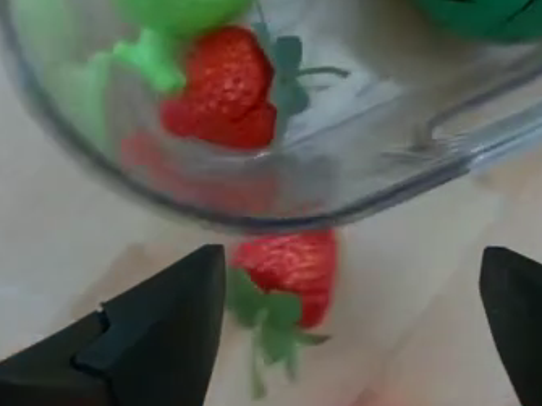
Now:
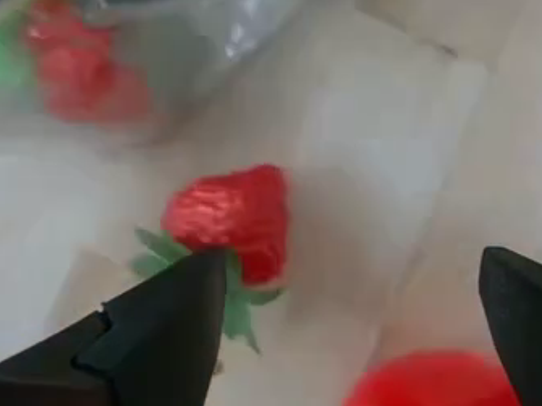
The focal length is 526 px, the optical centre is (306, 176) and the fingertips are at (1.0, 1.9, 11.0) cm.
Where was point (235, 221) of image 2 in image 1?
[314, 273]
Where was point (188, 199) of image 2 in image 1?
[277, 243]
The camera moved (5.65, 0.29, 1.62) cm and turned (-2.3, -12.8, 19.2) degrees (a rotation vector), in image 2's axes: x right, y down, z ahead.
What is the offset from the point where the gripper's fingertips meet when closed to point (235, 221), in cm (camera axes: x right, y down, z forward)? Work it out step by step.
In image 1: (314, 273)
Lens distortion: small
Without the rotation = (314, 273) rotated by (2.3, 12.8, -19.2) degrees = (461, 226)
Shift in x = 461 - 235 = 226 px
Pixels from centre = 461 - 306 = 155 px
Depth = (focal length × move right - pixels from centre × move ahead) / shift = (526 × 5.65 - 155 × 1.62) / 226 = (2971.9 - 251.1) / 226 = 2720.8 / 226 = 12.0 cm
Right of the camera = (x - centre x) × depth / focal length = (235 - 306) × 12.0 / 526 = -1.6 cm
Down from the camera = (y - centre y) × depth / focal length = (221 - 176) × 12.0 / 526 = 1.0 cm
From the fingertips = (right, down, depth) - fingertips = (-1.6, 1.0, 12.0) - (1.0, 1.9, 11.0) = (-2.6, -0.9, 1.0) cm
Is that point where the fingertips would close? maybe
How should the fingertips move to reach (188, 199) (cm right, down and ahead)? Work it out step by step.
In image 1: (277, 243)
Lens distortion: small
Without the rotation = (277, 243) rotated by (2.3, 12.8, -19.2) degrees = (414, 209)
Shift in x = 414 - 188 = 226 px
Pixels from centre = 414 - 306 = 108 px
Depth = (focal length × move right - pixels from centre × move ahead) / shift = (526 × 5.65 - 108 × 1.62) / 226 = (2971.9 - 174.96) / 226 = 2796.94 / 226 = 12.4 cm
Right of the camera = (x - centre x) × depth / focal length = (188 - 306) × 12.4 / 526 = -2.8 cm
Down from the camera = (y - centre y) × depth / focal length = (199 - 176) × 12.4 / 526 = 0.5 cm
From the fingertips = (right, down, depth) - fingertips = (-2.8, 0.5, 12.4) - (1.0, 1.9, 11.0) = (-3.8, -1.4, 1.4) cm
Is that point where the fingertips would close? no
